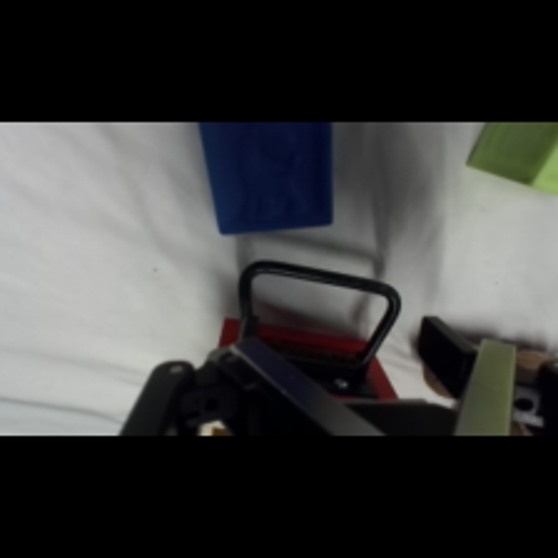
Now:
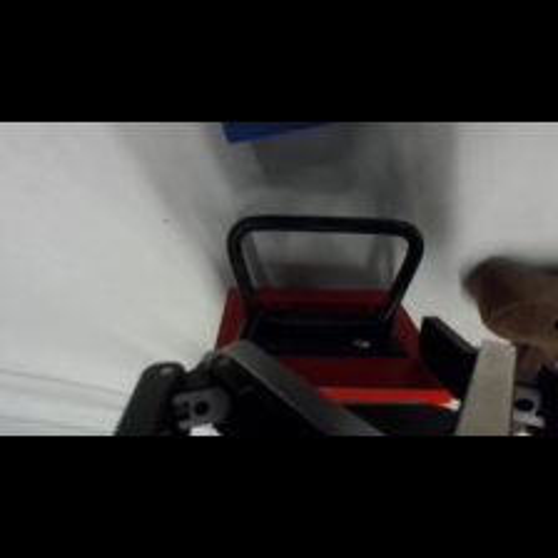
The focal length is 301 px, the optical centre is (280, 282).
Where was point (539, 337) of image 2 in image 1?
hidden
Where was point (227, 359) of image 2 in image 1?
on the gripper
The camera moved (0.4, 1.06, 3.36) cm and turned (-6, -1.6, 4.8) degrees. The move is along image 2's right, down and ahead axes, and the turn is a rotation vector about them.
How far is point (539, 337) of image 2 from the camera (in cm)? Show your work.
Match in image 1: hidden, so can't triangulate
Estimated depth ~ 17.6 cm
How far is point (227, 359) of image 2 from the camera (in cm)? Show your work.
Match in image 1: it moves with the camera, so can't triangulate
Estimated depth ~ 10.6 cm
